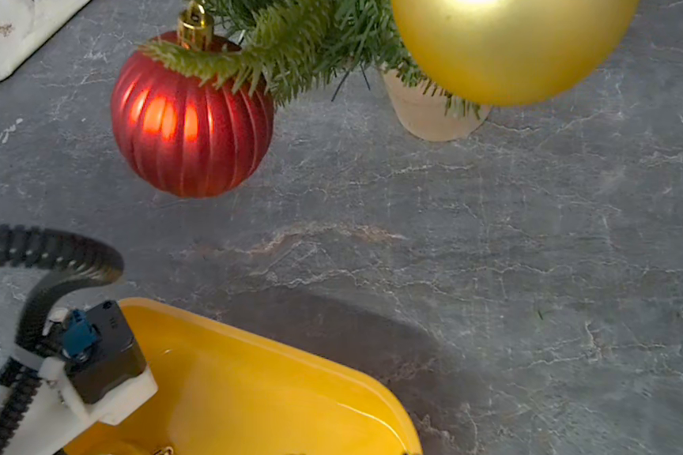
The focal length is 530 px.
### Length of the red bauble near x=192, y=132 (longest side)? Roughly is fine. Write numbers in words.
two inches

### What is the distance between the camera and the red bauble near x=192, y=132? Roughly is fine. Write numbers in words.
seven inches

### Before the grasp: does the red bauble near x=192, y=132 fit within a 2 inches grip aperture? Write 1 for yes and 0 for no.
1

